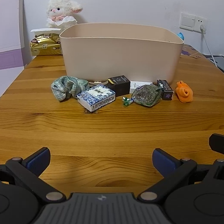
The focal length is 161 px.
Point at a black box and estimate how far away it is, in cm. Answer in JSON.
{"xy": [119, 84], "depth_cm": 33.4}
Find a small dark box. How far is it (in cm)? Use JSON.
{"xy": [165, 90], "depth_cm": 33.1}
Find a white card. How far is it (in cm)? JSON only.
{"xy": [139, 85], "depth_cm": 36.1}
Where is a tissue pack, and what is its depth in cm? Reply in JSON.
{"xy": [96, 97], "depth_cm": 31.0}
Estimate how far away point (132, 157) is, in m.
0.23
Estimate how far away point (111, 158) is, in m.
0.23
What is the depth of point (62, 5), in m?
0.55
